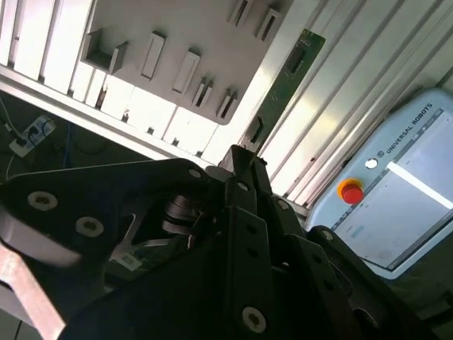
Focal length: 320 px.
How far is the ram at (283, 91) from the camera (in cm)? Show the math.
Physical span ≈ 1.3 cm
Edge pixels: (272, 85), (292, 97)
Apparent span = √((292 − 272)² + (97 − 85)²) = 23 px
Distance = focal length × physical span / apparent span = 320 × 1.3 / 23 = 18.1 cm
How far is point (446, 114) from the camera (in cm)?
41.1
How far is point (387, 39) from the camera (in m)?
0.391
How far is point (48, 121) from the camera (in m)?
1.300
